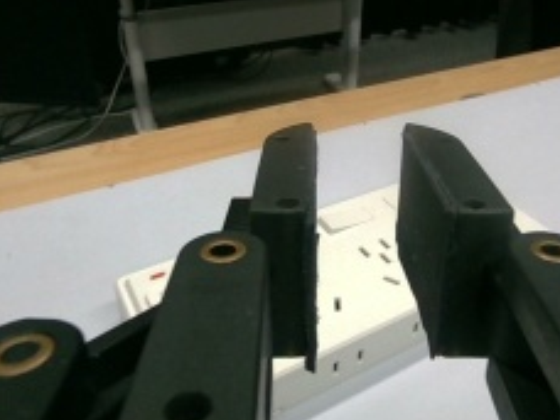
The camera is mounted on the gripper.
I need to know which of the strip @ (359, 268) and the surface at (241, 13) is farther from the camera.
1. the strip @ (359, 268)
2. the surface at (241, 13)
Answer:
2.
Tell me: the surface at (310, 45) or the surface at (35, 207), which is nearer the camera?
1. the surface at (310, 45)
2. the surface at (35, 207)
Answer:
2.
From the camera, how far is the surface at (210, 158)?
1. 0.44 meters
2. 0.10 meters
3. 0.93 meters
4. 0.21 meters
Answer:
1.
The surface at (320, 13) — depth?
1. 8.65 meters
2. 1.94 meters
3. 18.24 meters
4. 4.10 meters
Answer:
2.
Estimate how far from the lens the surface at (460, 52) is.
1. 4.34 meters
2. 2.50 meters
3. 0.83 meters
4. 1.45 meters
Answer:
2.
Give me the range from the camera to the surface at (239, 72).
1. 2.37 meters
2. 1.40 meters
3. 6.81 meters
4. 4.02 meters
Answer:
1.
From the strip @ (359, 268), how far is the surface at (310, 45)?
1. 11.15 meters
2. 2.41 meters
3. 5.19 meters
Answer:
2.
